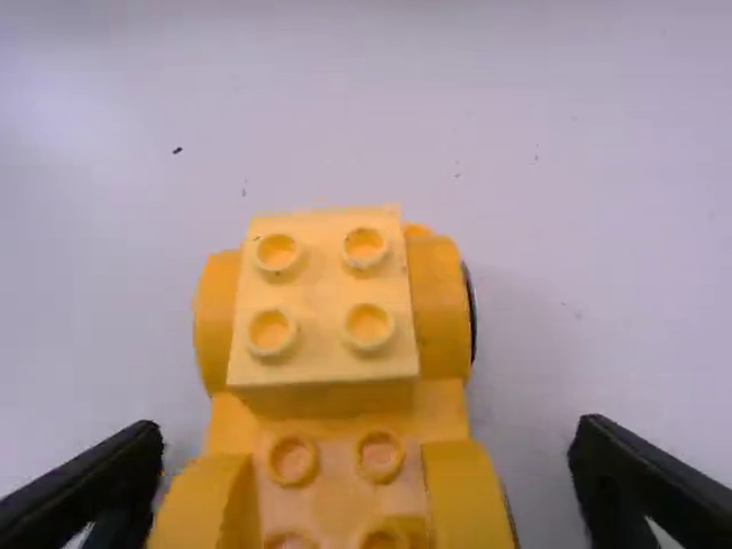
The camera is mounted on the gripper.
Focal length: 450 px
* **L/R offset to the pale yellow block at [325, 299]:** Left 0.8 centimetres.
